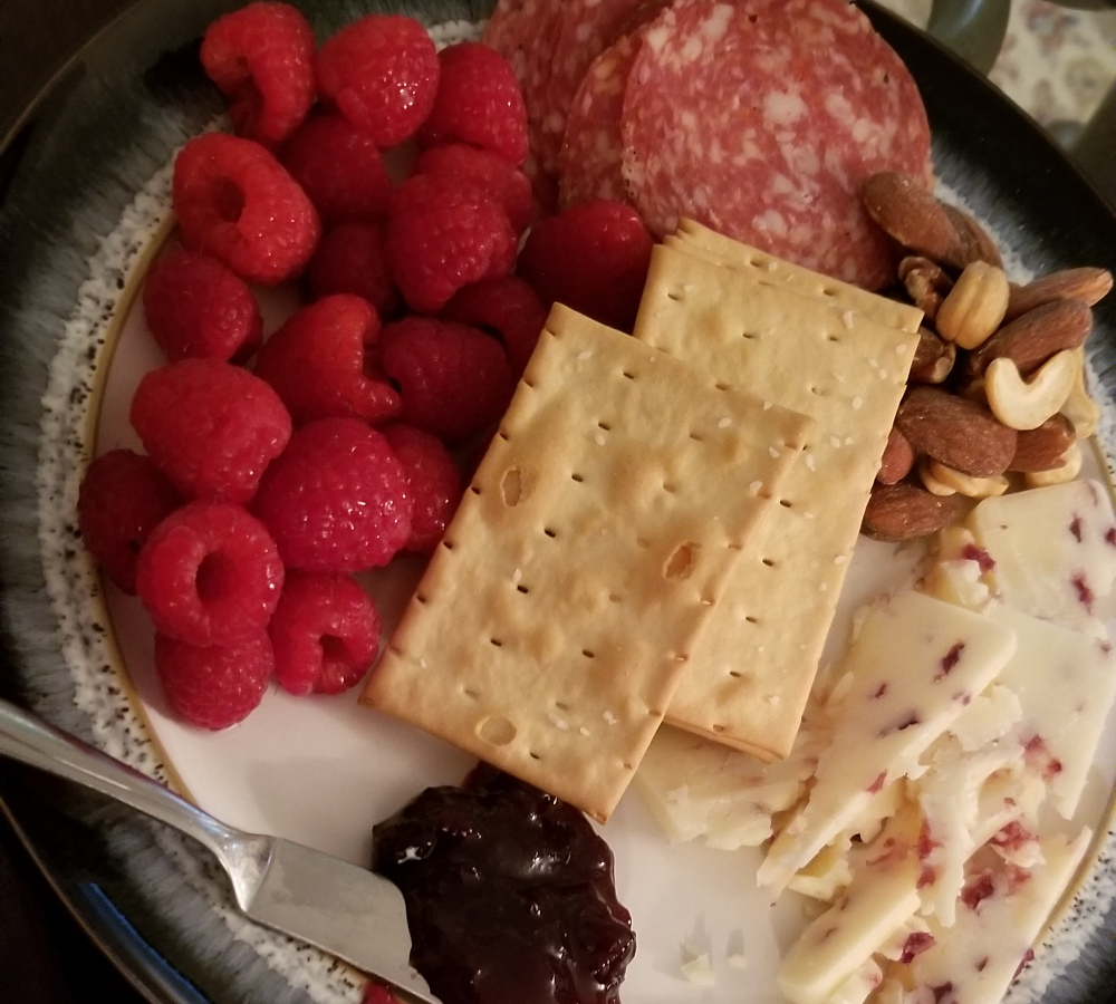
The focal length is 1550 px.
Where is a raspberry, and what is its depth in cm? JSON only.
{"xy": [210, 426], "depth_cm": 20.6}
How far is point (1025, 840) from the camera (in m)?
0.24
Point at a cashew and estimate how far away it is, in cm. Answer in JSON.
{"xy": [974, 306], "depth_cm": 24.6}
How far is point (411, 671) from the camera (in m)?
0.22
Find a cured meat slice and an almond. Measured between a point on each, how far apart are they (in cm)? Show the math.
Cured meat slice: at (596, 129), depth ≈ 25.0 cm
Almond: at (1035, 337), depth ≈ 24.7 cm
Offset in the image plane ≈ 7.8 cm
Depth offset = 25.0 - 24.7 = 0.3 cm
Straight-line distance = √(offset in the image plane² + depth offset²) = √(7.8² + 0.3²) = 7.8 cm
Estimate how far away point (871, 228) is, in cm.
25.8
